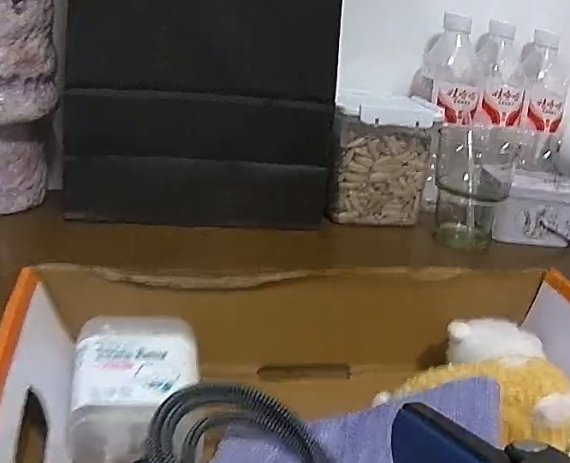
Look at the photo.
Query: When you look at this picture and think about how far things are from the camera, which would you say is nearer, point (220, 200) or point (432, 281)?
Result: Point (432, 281) is nearer.
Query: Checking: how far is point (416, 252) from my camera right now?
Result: Approximately 60.5 cm.
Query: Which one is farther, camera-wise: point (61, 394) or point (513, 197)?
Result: Looks like point (513, 197).
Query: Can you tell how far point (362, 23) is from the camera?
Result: 68.8 cm.
